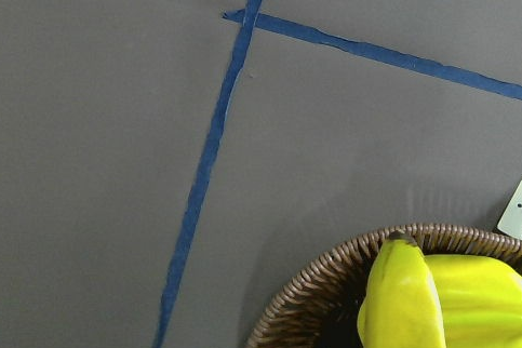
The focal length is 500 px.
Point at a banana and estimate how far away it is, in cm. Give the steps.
Position in the image: (403, 320)
Opposite edges: (365, 297), (438, 297)
Apparent size = 438 - 365 = 73 px
Physical size ~ 3.5 cm
Distance = focal length * physical size / apparent size = 500 * 3.5 / 73 = 24.0 cm
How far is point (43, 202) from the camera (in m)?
0.324
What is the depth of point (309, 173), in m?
0.331
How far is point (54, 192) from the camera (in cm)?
32.4
